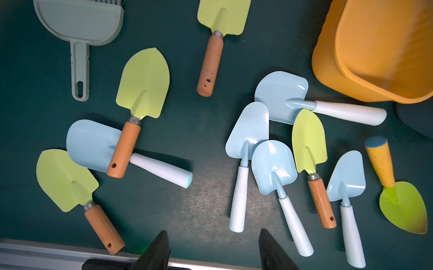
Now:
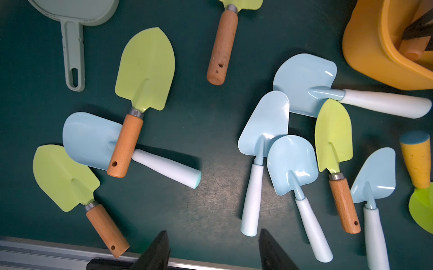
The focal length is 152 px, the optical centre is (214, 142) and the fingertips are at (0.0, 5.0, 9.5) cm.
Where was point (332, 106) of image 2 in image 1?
[306, 115]
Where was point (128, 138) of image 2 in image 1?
[126, 142]
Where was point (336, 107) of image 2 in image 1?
[310, 116]
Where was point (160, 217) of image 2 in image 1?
[155, 217]
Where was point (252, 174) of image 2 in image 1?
[238, 176]
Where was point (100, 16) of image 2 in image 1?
[105, 38]
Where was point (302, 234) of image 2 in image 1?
[286, 231]
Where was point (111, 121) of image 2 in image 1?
[111, 128]
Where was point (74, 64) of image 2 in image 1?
[80, 78]
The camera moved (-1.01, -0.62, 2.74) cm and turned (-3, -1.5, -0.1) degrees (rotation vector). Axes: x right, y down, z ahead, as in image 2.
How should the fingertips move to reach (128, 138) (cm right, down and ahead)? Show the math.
In image 1: (126, 142)
Lens distortion: small
Corrected for the turn = (126, 142) rotated by (3, 1.5, 0.1) degrees = (131, 134)
Disparity in y = 134 − 138 = -4 px, too small to triangulate
Depth by eye ≈ 20.2 cm
Right of the camera = (x − centre x) × depth / focal length = (128 − 214) × 20.2 / 152 = -11.4 cm
Down from the camera = (y − centre y) × depth / focal length = (138 − 142) × 20.2 / 152 = -0.5 cm
Offset = (right, down, depth) − fingertips = (-11.4, -0.5, 20.2) − (0.0, 5.0, 9.5) = (-11.4, -5.5, 10.7) cm
Would the fingertips close on that exact spot? no
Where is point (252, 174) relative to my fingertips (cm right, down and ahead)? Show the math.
In image 1: (238, 176)
Lens distortion: small
Corrected for the turn = (238, 176) rotated by (3, 1.5, 0.1) degrees = (242, 168)
Disparity in x = 242 − 252 = -10 px
Pixels from centre = 242 − 214 = 28 px
Depth = (focal length × move right − pixels from centre × move ahead) / disparity = (152 × (-1.01) − 28 × 2.74) / (-10) = (-153.52 − 76.72) / (-10) = -230.24 / (-10) = 23.0 cm
Right of the camera ≈ 5.8 cm
Down from the camera ≈ 4.6 cm
Offset = (right, down, depth) − fingertips = (5.8, 4.6, 23.0) − (0.0, 5.0, 9.5) = (5.8, -0.4, 13.5) cm
Would the fingertips close on that exact spot? no
